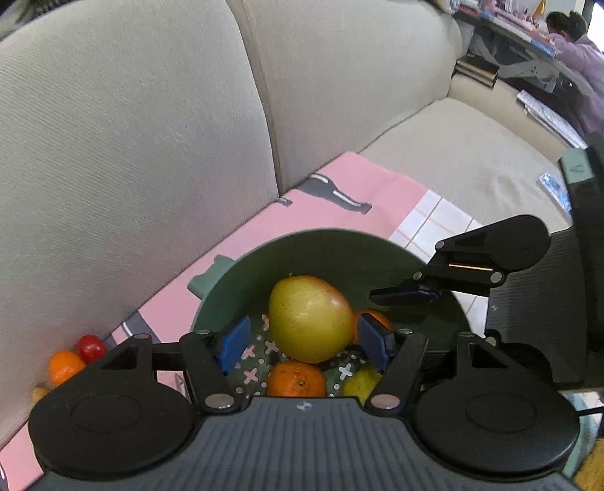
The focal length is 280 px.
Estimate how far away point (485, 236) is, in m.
0.155
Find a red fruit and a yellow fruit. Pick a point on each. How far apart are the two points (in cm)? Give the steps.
Red fruit: pixel (91, 348), depth ~ 18.6 cm
Yellow fruit: pixel (309, 314), depth ~ 17.7 cm
Gap across the image ~ 19.7 cm
Depth gap = 18.6 - 17.7 = 0.9 cm
Distance = sqrt(gap across the image**2 + depth gap**2) = sqrt(19.7**2 + 0.9**2) = 19.7 cm
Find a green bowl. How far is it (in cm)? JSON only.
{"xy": [357, 263], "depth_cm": 20.8}
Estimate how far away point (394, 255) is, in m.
0.196
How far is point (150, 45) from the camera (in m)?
0.158
